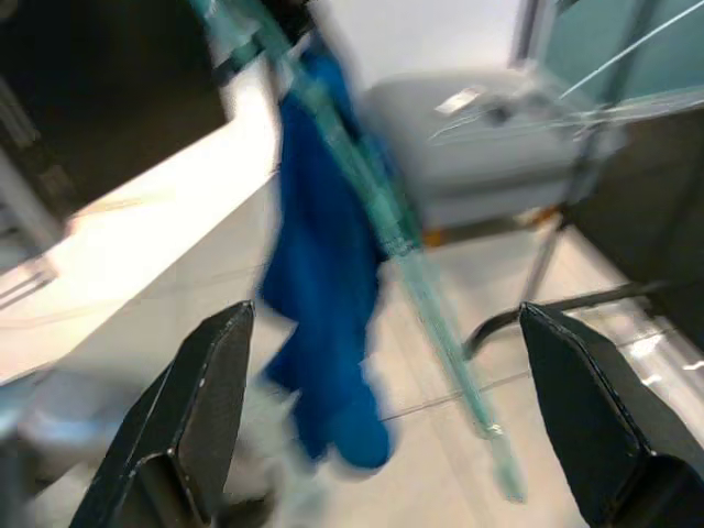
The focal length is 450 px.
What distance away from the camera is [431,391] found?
3.091 feet

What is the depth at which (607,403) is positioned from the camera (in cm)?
7.6

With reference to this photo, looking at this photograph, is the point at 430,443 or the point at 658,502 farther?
the point at 430,443

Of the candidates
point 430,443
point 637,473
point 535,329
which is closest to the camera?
point 637,473

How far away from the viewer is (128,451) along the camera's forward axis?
0.225ft

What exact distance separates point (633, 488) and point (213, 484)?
6.9cm

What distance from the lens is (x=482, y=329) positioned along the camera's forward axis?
0.954 metres

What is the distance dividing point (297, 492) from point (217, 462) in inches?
33.67

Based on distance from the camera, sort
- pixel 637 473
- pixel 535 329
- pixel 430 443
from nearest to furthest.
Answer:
pixel 637 473 < pixel 535 329 < pixel 430 443

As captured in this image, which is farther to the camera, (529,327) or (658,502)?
(529,327)

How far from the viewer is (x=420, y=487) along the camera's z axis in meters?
0.840

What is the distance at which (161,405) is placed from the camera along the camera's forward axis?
7.5 cm

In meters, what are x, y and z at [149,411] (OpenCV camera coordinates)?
(-0.035, 0.026, 0.075)

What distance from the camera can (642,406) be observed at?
0.238 feet

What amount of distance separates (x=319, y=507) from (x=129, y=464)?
2.831 ft

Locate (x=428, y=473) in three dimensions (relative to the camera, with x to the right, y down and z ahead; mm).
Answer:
(142, 407, 853)

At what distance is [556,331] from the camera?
95mm

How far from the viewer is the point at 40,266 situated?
104.8 centimetres

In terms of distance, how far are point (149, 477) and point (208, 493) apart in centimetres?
1.4

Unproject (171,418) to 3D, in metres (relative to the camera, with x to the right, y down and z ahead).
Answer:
(-0.030, 0.026, 0.072)
